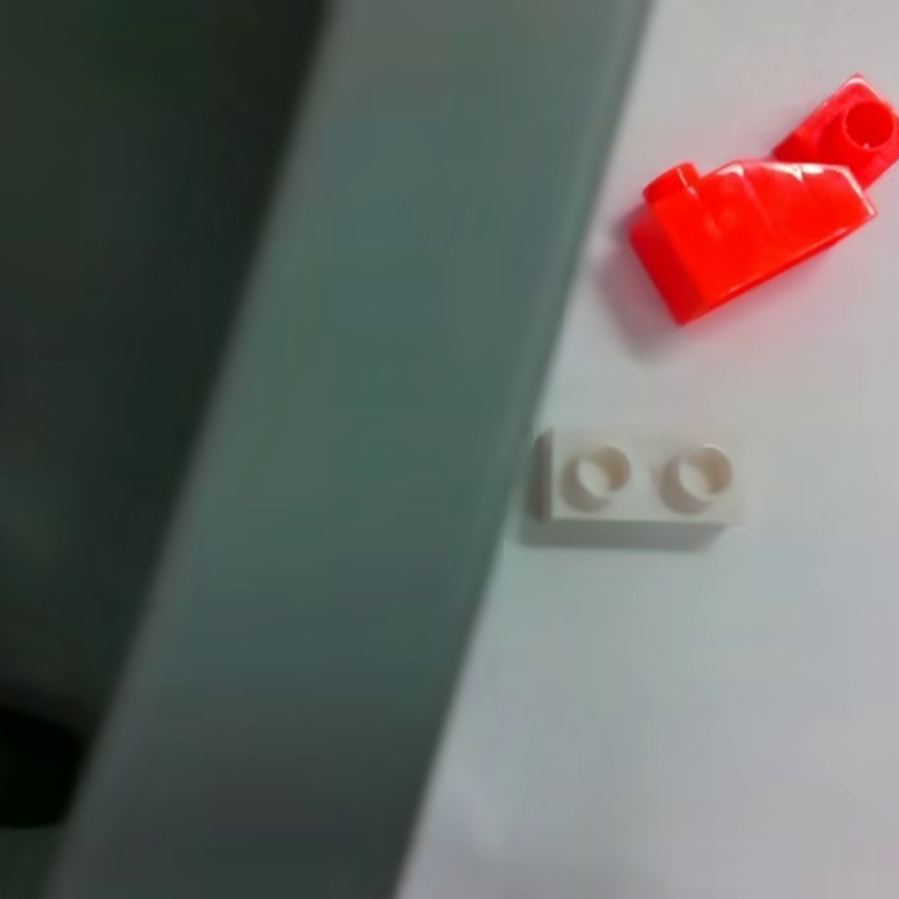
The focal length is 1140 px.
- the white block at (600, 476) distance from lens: 7.3 inches
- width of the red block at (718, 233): 0.8 inches
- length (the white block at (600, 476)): 1.3 inches
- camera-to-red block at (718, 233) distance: 7.4 inches
